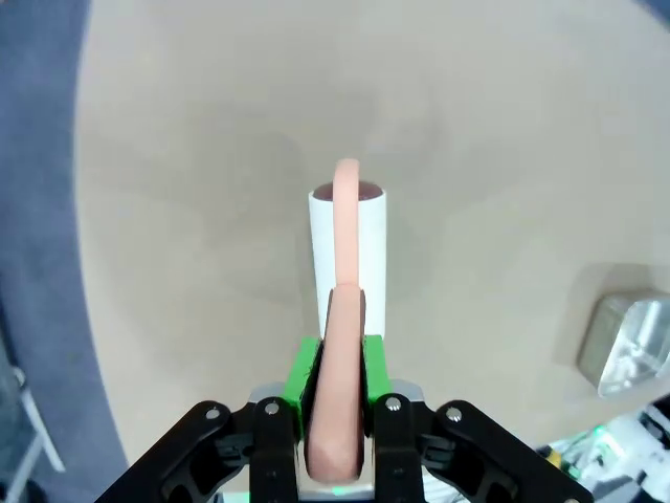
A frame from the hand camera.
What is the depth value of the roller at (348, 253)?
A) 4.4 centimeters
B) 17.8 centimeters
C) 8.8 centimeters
B

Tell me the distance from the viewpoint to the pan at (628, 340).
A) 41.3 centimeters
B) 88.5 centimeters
A

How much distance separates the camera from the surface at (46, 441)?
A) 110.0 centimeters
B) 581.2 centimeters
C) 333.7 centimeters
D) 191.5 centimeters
A

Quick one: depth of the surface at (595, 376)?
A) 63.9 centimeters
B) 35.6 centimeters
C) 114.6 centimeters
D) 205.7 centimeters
B

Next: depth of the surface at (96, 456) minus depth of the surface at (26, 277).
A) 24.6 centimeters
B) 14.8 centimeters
A

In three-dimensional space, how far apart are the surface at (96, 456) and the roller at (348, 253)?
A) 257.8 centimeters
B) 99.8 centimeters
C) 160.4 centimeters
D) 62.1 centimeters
C

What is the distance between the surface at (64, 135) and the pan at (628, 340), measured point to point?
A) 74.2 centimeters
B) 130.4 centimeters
B

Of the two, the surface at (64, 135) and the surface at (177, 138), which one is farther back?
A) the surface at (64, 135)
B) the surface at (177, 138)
A

